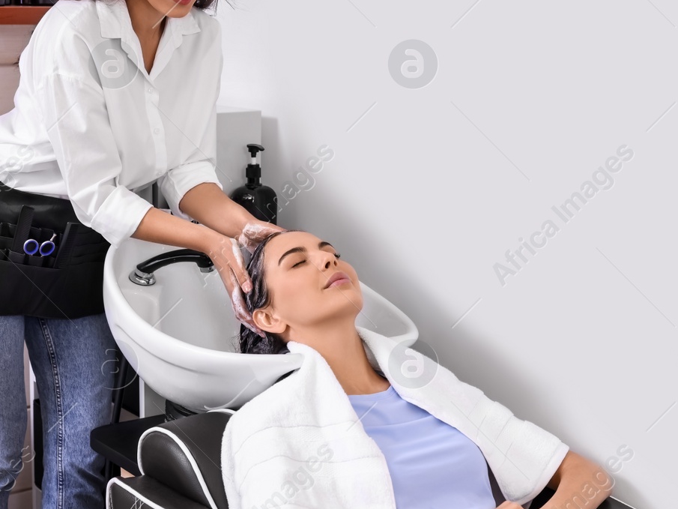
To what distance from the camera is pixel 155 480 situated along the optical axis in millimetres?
1570

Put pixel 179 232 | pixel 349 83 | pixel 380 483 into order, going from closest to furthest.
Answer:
pixel 380 483, pixel 179 232, pixel 349 83

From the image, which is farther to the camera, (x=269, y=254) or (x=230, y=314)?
(x=230, y=314)

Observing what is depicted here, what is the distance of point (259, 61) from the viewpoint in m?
2.35

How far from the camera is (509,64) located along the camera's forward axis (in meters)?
1.71

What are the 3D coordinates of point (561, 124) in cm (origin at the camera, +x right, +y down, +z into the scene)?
(36, -21, 164)

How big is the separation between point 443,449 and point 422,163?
1.91ft

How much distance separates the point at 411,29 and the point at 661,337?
740 millimetres

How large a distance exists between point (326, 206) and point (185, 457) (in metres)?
0.83

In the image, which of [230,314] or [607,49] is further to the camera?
[230,314]

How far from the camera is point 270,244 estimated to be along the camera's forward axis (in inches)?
66.0

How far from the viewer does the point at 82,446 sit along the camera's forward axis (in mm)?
1970

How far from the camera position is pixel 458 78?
181 centimetres

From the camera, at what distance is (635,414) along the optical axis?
1612 millimetres

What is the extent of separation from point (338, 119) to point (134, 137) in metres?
0.47

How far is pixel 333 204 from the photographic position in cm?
217

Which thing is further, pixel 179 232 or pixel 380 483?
pixel 179 232

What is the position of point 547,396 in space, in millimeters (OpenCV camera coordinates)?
(355, 243, 1756)

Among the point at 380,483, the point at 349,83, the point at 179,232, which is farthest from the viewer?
the point at 349,83

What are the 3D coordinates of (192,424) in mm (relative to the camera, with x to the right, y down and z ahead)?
(-228, 265, 1559)

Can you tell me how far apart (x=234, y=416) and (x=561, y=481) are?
1.72ft

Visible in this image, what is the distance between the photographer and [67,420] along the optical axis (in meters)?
1.98

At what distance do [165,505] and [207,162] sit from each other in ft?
2.45
